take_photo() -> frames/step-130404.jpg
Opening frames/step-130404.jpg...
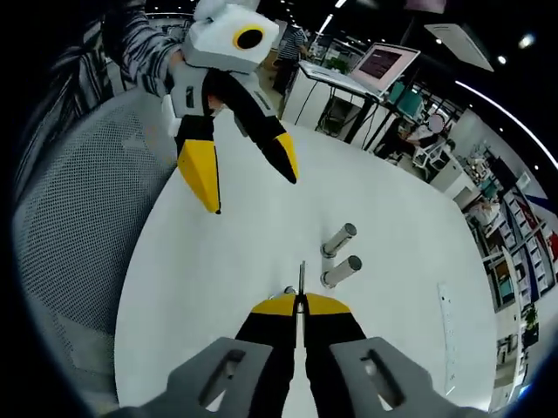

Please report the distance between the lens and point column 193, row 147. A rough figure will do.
about 4 inches

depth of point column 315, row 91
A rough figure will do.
about 61 inches

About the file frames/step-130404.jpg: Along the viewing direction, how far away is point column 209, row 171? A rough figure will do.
about 4 inches

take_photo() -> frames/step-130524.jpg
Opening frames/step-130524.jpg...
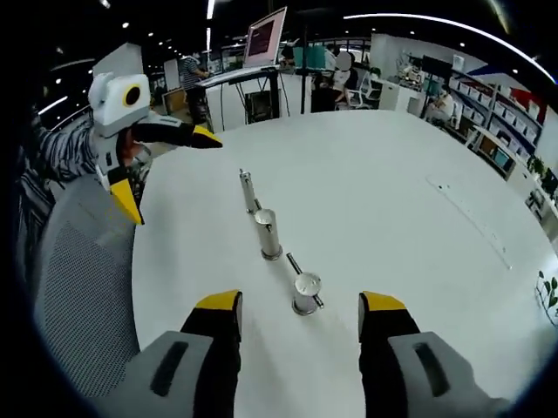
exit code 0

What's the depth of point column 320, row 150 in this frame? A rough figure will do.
about 15 inches

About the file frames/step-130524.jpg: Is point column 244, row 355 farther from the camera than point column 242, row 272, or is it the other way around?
point column 242, row 272

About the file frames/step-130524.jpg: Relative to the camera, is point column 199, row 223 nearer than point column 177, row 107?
yep

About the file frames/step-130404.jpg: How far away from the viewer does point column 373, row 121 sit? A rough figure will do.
about 66 inches

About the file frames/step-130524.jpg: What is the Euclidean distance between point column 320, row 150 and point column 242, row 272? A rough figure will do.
about 12 inches

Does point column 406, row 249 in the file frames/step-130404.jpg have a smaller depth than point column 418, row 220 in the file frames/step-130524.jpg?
nope

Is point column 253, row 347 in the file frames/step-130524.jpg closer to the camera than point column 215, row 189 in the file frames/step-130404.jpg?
nope

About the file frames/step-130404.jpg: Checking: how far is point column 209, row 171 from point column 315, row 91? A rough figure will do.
about 74 inches

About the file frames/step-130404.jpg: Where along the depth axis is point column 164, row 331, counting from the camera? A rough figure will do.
about 5 inches

